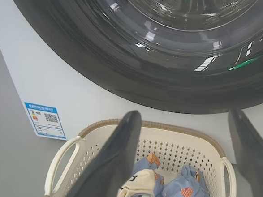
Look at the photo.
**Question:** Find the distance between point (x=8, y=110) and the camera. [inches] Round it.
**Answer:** It's about 27 inches away.

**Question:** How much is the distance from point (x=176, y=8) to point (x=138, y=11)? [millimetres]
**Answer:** Just about 63 millimetres.

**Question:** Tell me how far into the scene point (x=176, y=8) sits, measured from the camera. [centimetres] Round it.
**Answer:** The depth is 34 centimetres.

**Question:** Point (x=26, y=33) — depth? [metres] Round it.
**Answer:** Its depth is about 0.39 metres.

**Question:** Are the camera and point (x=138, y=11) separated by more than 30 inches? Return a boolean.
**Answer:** false

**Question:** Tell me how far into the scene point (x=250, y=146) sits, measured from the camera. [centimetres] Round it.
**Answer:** Close to 8 centimetres.

